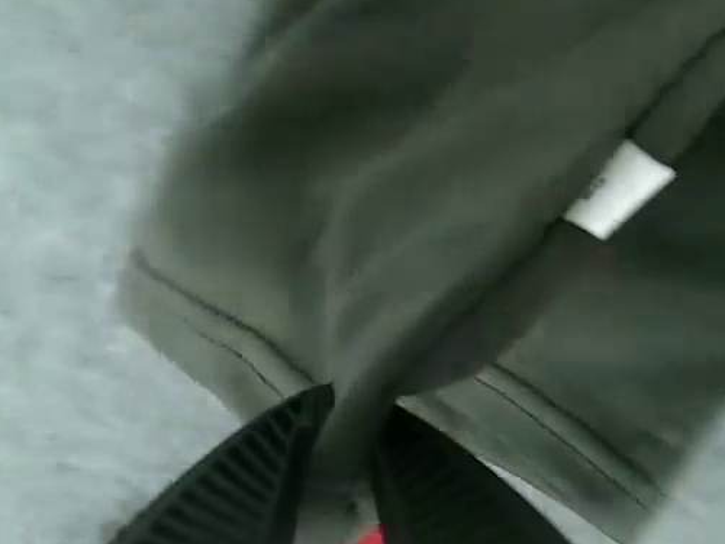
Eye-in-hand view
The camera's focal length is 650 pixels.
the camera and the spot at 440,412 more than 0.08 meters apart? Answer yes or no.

Yes

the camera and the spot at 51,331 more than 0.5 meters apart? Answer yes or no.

No

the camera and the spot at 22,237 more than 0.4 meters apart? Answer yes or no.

No

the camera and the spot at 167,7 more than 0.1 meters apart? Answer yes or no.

Yes

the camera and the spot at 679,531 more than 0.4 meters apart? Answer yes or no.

No

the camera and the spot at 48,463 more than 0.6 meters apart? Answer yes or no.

No

